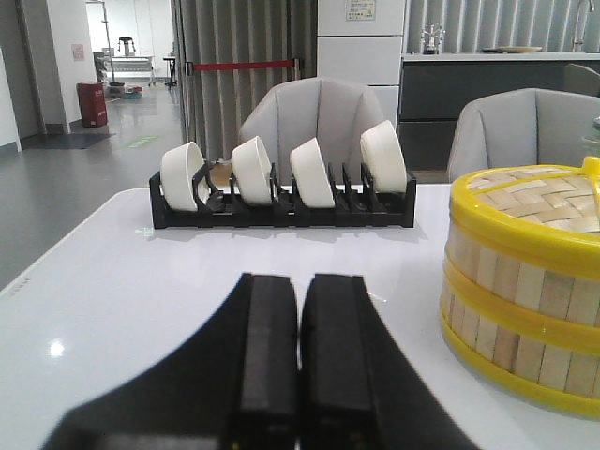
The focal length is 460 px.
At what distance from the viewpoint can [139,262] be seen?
605 millimetres

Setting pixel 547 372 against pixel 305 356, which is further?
pixel 547 372

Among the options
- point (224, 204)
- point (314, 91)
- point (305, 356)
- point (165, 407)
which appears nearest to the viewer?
point (165, 407)

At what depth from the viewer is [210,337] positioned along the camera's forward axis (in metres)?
0.09

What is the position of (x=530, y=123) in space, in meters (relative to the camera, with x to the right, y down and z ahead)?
(0.541, -0.191, 1.093)

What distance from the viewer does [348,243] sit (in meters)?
0.66

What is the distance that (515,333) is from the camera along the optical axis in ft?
1.19

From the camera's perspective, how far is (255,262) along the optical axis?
604mm

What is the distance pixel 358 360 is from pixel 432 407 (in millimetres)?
16

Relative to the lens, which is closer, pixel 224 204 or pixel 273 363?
pixel 273 363

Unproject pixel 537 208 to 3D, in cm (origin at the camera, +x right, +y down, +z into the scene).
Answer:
(18.3, 0.3, 35.8)

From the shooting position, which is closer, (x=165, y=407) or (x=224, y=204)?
(x=165, y=407)

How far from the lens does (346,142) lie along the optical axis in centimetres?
151.4

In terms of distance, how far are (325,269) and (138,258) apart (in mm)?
252

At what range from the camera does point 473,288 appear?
1.279 ft

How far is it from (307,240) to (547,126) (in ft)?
2.41

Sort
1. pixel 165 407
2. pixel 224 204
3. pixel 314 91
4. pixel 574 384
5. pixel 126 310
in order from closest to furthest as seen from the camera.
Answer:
pixel 165 407, pixel 574 384, pixel 126 310, pixel 224 204, pixel 314 91

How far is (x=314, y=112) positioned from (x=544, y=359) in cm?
129.4

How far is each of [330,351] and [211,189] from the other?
73.0 centimetres

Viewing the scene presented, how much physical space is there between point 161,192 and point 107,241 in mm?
105

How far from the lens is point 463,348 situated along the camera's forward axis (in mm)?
408

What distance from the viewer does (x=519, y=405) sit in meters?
0.36

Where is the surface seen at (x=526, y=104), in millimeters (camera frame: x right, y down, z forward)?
(536, -237, 1101)
